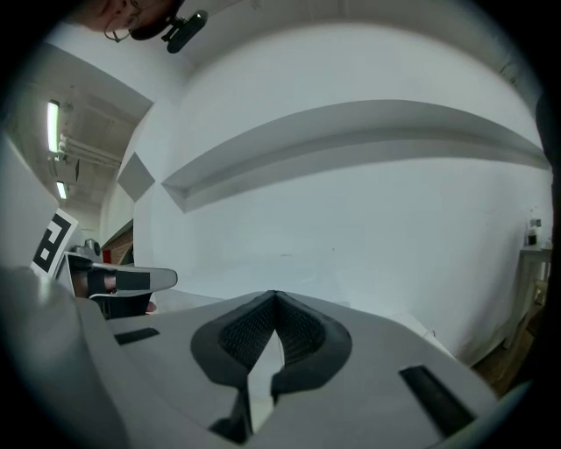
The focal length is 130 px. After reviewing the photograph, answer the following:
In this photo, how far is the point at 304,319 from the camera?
0.078m

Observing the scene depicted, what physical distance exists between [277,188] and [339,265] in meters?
0.366

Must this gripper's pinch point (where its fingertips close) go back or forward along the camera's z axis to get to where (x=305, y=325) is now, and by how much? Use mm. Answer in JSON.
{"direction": "back", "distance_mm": 31}

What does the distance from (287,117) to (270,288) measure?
2.001 ft

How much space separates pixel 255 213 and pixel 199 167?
0.353 meters

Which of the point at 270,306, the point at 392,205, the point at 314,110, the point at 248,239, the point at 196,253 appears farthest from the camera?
the point at 196,253

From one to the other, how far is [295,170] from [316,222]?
0.218m

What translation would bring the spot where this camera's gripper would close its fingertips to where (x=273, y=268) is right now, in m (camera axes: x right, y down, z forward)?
(-0.015, 0.114, 0.385)

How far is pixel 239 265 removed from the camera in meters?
0.540

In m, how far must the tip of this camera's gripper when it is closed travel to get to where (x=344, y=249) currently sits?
0.387

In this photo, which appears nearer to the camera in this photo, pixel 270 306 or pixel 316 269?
pixel 270 306

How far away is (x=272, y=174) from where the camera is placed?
0.526 m

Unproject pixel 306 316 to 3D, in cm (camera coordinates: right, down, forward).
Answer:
(1.8, 6.0, 7.7)

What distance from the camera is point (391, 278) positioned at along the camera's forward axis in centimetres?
35.6

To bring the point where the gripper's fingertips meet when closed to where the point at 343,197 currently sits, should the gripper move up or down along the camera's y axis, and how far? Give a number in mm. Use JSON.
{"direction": "up", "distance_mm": 149}

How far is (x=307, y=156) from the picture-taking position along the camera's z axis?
1.594ft

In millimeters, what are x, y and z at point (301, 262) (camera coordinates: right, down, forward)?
(80, 135, 462)

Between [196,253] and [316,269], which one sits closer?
[316,269]

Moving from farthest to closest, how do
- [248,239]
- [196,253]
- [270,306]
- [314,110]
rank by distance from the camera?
1. [196,253]
2. [248,239]
3. [314,110]
4. [270,306]

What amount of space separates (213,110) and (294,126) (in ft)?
1.368

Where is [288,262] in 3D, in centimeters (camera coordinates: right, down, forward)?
(3.4, 13.8, 47.6)

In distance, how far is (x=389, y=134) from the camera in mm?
383

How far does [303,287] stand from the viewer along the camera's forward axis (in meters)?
0.451

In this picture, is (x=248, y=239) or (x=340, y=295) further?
(x=248, y=239)

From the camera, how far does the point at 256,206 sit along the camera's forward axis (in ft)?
1.760

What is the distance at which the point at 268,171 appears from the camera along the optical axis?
1.746 ft

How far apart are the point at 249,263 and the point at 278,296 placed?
0.451m
